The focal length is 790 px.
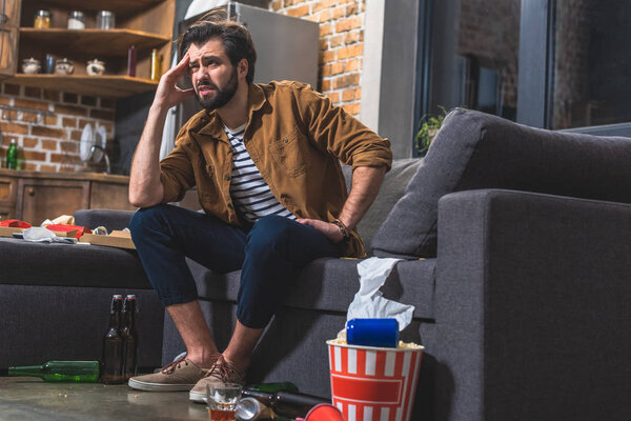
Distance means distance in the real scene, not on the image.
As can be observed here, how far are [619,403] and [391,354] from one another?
545mm

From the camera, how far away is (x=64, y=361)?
2414 millimetres

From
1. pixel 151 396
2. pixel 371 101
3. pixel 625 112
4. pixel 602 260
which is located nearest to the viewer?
pixel 602 260

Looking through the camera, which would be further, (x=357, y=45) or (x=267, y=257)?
(x=357, y=45)

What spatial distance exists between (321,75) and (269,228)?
2.88 m

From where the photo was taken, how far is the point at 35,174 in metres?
4.78

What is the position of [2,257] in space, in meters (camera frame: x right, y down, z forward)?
(-0.97, 0.15, 2.47)

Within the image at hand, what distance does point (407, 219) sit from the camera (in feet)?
6.31

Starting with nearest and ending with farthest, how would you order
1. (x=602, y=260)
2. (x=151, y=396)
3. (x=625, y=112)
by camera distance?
(x=602, y=260), (x=151, y=396), (x=625, y=112)

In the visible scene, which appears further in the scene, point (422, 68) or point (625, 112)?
point (422, 68)

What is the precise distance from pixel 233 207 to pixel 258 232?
0.42 m

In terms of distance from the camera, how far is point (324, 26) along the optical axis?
15.8 feet

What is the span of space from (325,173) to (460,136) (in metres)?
0.81

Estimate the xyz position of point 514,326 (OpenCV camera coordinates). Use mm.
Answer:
(408, 238, 1624)

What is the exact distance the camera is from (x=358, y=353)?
166 cm

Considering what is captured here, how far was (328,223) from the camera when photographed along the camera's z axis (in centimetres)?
227

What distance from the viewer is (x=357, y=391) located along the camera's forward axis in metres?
1.67

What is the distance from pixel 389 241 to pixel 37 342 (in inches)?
48.8

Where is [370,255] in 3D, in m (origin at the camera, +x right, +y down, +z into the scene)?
(0.20, 0.16, 2.81)

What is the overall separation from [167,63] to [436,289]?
376 centimetres

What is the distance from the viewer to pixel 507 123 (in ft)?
5.74

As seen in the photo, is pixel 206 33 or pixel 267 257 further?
pixel 206 33

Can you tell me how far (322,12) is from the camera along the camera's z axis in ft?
15.8
